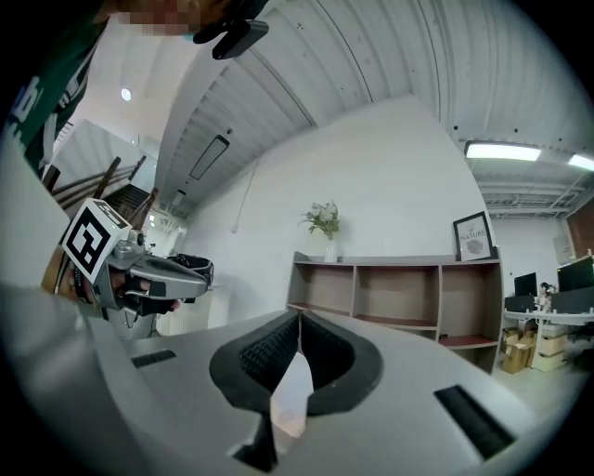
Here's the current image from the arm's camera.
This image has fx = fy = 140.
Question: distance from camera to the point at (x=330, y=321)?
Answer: 8.3cm

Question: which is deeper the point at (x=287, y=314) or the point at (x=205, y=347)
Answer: the point at (x=287, y=314)

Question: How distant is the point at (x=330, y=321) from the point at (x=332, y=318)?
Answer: 0.5cm

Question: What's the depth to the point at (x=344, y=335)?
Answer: 6.4cm

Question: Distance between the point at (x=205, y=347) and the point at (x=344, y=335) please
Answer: 6.9cm

